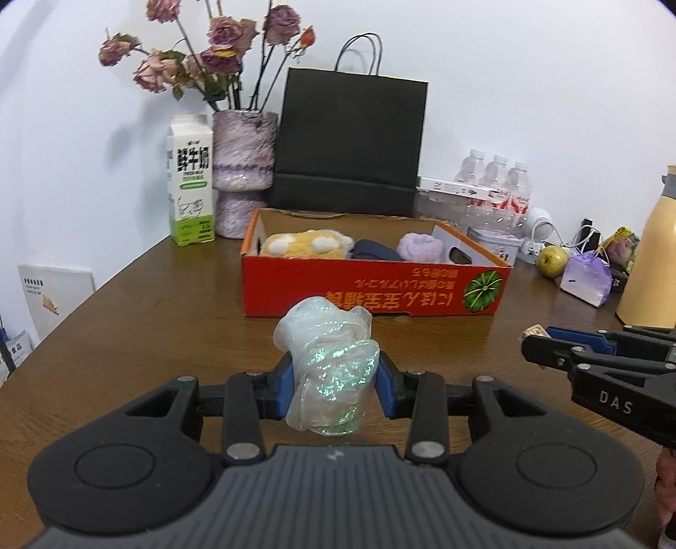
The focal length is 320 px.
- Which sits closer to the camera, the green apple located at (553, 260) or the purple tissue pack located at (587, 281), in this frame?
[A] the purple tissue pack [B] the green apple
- A
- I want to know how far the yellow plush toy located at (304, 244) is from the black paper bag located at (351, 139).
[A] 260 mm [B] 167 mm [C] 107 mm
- A
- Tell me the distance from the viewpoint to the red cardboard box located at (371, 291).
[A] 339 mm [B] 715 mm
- A
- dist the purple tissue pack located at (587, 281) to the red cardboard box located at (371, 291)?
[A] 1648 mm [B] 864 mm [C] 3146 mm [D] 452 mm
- D
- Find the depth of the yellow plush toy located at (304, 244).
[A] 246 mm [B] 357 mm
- B
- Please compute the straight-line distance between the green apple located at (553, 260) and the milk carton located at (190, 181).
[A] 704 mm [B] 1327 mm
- A
